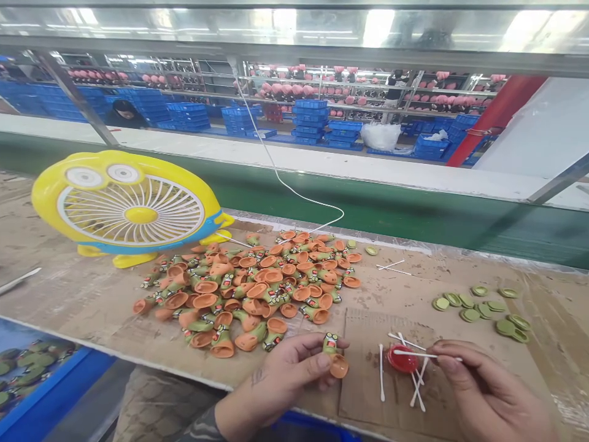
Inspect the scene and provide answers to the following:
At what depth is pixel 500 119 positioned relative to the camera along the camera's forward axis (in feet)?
4.138

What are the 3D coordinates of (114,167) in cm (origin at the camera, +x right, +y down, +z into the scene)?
(-26.4, -10.5, 31.2)

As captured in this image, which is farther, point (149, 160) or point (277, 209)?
point (277, 209)

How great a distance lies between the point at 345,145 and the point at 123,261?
11.728ft

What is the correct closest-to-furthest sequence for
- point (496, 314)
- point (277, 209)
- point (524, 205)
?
point (496, 314), point (277, 209), point (524, 205)

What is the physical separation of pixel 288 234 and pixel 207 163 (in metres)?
0.734

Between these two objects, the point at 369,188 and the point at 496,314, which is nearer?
the point at 496,314

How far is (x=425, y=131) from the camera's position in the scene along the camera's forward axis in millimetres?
4451

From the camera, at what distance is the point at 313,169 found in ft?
2.932

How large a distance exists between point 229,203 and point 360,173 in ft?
1.910

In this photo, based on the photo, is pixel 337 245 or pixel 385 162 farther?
pixel 385 162

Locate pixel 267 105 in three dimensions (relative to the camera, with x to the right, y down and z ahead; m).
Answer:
(-0.641, -3.824, 4.938)

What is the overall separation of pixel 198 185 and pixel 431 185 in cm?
87.3

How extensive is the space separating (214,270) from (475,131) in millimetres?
2003

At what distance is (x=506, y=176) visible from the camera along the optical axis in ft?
2.848

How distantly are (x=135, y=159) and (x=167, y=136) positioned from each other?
1.257 m

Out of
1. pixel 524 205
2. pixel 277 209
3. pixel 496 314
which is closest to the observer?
pixel 496 314

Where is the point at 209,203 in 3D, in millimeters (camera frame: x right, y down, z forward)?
(-173, -48, 417)

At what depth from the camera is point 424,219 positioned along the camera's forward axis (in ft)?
1.986

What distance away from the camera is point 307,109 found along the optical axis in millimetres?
2914

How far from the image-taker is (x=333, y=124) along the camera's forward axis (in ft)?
10.204

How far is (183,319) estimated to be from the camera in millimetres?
312

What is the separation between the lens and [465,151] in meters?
1.479
